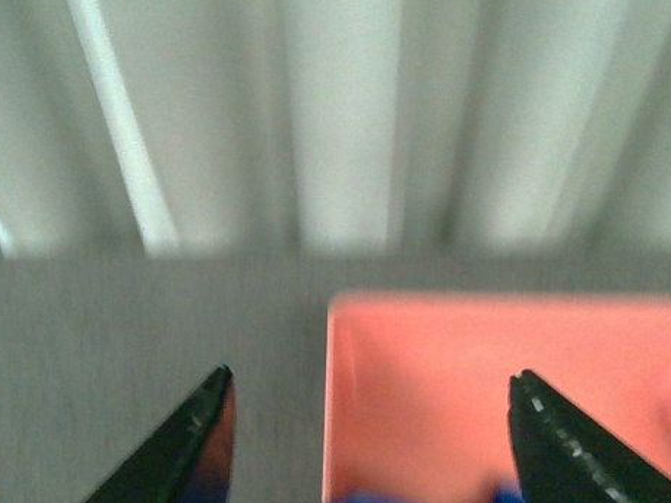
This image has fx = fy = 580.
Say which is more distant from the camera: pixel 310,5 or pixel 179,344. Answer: pixel 179,344
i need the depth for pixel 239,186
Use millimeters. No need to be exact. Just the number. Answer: 509
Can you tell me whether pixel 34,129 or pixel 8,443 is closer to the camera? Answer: pixel 8,443
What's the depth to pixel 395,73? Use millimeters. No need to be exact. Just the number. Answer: 398
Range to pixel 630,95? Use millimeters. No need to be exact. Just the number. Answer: 442
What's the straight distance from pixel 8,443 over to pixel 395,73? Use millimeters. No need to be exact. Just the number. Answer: 373
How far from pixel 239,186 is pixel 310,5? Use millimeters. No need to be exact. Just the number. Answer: 182
